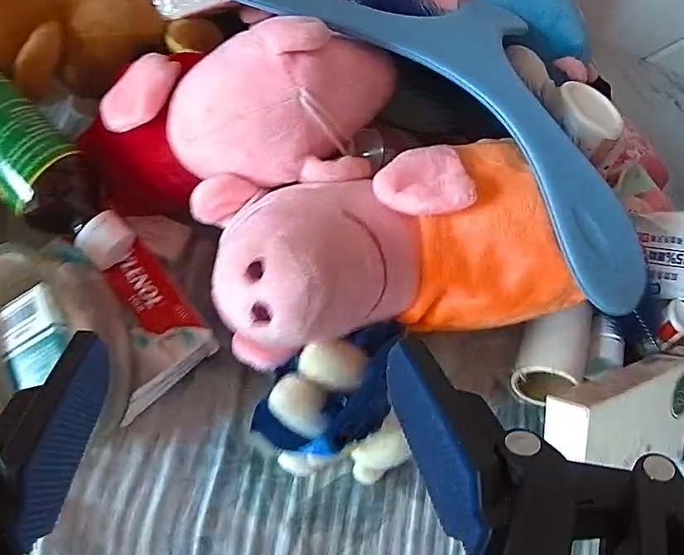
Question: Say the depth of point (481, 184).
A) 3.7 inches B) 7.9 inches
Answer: B

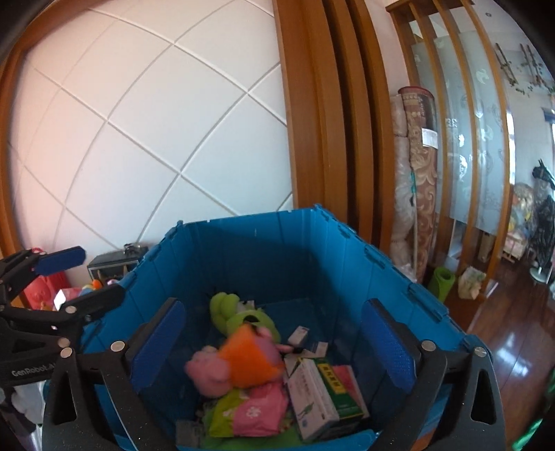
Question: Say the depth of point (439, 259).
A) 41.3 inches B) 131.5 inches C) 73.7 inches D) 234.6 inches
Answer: A

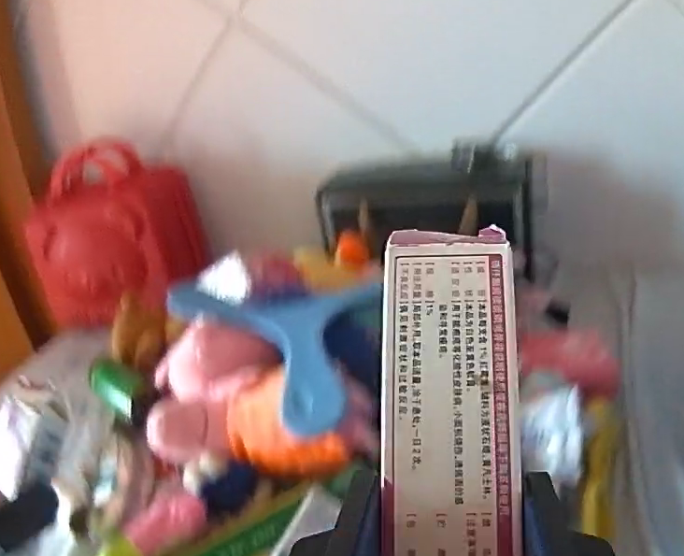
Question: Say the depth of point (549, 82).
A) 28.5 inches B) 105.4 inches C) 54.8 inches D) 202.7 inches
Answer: A

